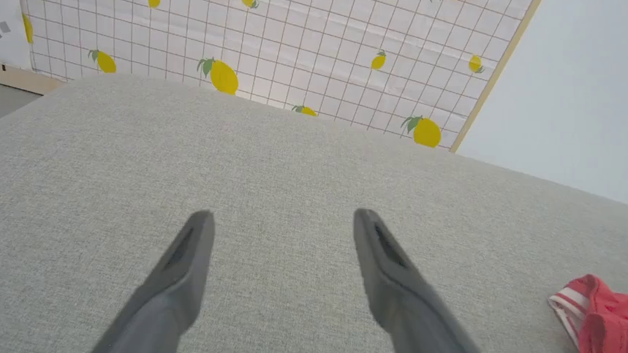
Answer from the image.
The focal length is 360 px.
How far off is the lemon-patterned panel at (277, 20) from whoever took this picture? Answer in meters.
approx. 0.896 meters
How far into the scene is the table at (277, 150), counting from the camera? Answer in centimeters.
approx. 37.2 centimeters
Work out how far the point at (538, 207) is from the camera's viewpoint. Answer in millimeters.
approx. 435 millimeters
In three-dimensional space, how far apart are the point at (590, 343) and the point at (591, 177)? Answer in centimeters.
approx. 131.0 centimeters
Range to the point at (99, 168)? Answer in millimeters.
approx. 279 millimeters
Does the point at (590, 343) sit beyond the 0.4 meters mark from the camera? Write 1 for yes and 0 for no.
0
